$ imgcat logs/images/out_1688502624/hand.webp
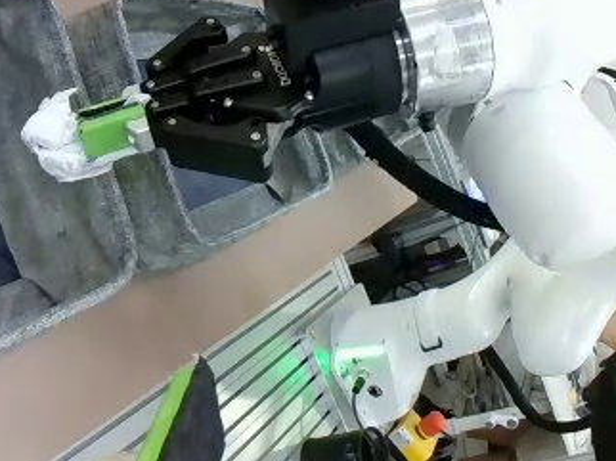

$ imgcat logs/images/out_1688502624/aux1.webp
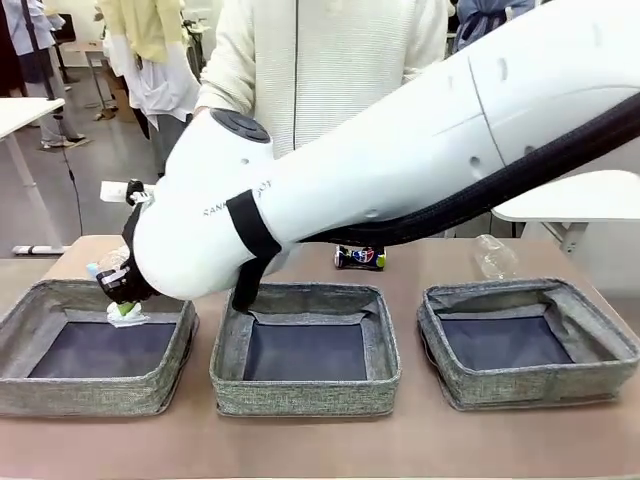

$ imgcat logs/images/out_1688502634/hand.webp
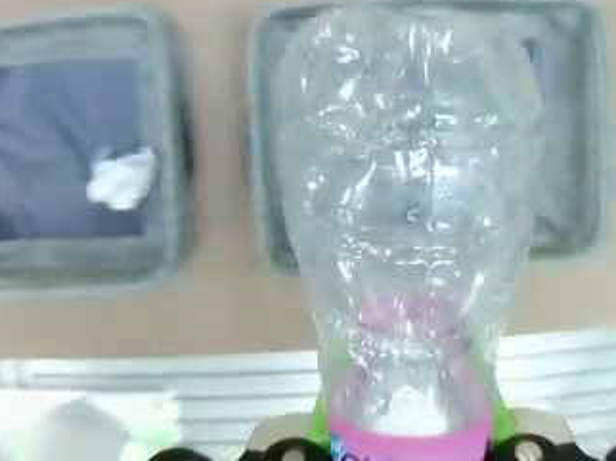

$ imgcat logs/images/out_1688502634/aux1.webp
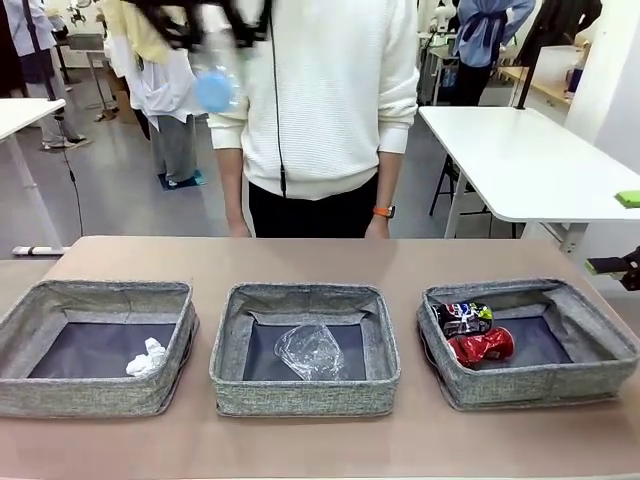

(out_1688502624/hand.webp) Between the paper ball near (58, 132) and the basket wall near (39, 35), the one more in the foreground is the paper ball.
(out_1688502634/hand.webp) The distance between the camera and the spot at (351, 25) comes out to 108mm.
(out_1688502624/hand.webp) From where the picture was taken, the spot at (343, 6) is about 351mm away.
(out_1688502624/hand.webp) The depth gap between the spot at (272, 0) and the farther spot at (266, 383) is 558mm.
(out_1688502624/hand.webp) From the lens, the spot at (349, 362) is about 1054mm away.
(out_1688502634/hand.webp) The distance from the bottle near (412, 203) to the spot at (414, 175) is 4mm.
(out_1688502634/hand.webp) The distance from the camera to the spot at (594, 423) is 803mm.
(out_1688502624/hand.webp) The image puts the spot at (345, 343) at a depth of 1064mm.
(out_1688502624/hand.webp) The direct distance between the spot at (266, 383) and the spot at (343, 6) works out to 661mm.
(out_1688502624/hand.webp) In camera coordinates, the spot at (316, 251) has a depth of 852mm.
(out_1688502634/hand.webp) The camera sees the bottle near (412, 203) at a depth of 104mm.
